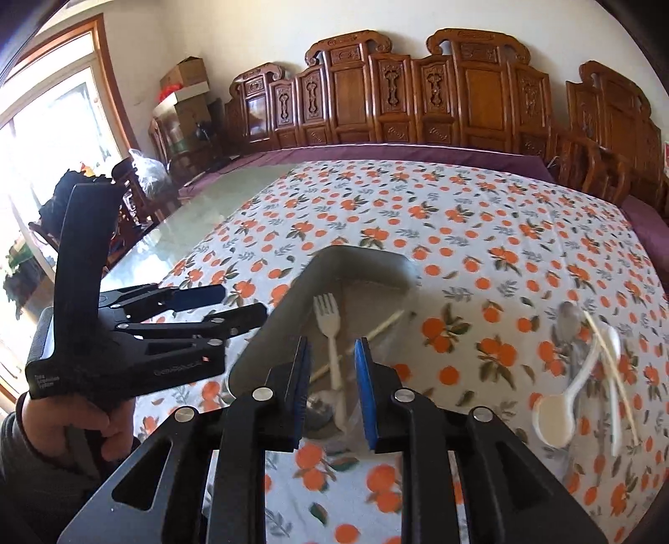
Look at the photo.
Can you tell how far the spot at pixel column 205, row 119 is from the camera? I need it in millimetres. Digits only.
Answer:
1517
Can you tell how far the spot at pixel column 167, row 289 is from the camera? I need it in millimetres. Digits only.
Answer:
181
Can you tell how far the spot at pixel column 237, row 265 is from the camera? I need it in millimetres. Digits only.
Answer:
423
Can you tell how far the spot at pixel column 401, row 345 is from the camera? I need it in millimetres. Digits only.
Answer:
256
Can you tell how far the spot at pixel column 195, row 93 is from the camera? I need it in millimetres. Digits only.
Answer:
1332
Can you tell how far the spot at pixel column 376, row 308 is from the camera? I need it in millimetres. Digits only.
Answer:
295
